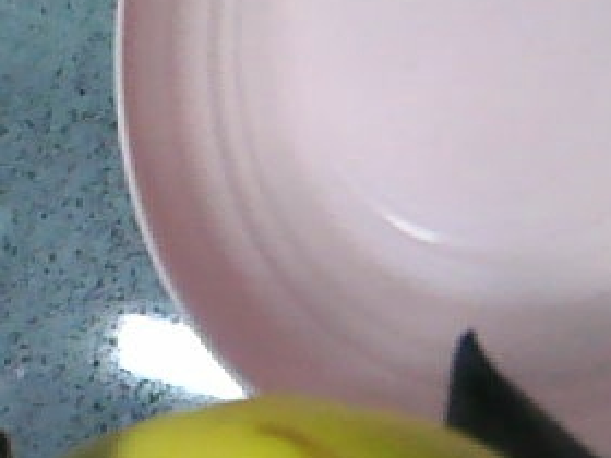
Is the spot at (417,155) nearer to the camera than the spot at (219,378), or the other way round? The spot at (417,155)
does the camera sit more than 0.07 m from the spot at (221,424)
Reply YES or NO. YES
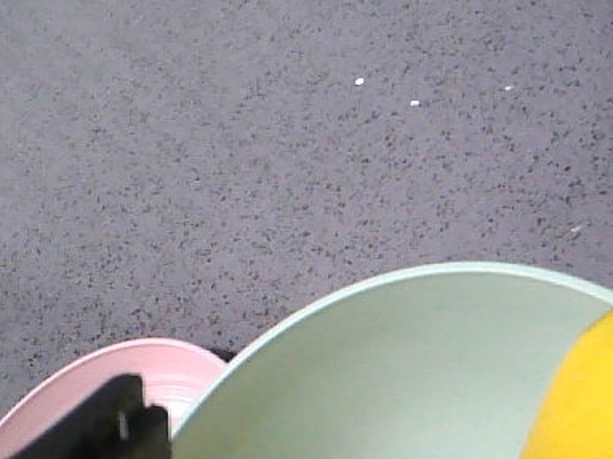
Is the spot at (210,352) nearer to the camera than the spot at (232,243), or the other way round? The spot at (210,352)
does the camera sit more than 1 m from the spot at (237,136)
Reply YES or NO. NO
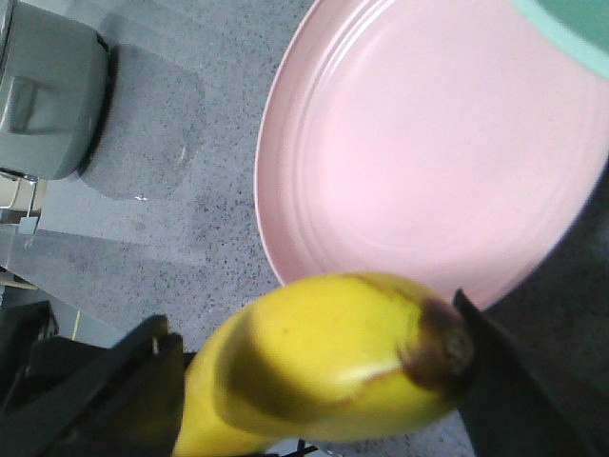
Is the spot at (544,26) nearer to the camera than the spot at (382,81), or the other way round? The spot at (544,26)
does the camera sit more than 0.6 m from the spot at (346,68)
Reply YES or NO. NO
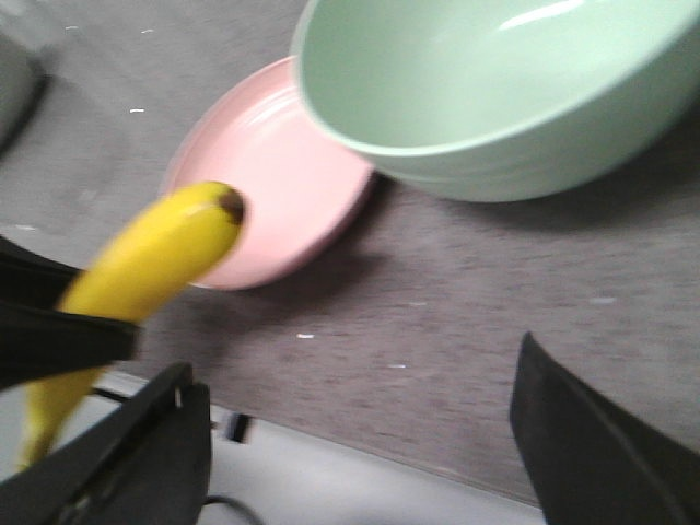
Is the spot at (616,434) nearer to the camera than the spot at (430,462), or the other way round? The spot at (616,434)
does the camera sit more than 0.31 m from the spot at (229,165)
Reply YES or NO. YES
